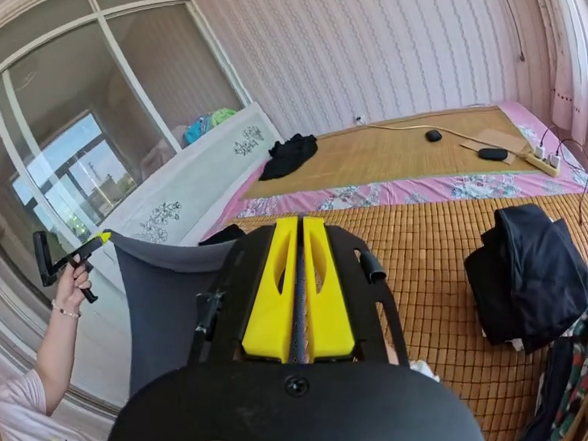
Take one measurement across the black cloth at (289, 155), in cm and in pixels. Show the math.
True size ≈ 44.2 cm
Edge pixels: (264, 166), (316, 144)
Size in pixels = √((316 - 264)² + (166 - 144)²) = 56 px
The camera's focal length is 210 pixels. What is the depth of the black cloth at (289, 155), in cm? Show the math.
Distance from the camera = focal length · true size / size in pixels = 210 · 44.2 / 56 = 165.8 cm
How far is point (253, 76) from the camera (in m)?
1.674
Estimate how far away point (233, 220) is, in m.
1.334
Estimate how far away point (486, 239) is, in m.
0.370
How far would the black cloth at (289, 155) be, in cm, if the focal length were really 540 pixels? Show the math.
Distance from the camera = focal length · true size / size in pixels = 540 · 44.2 / 56 = 426.2 cm
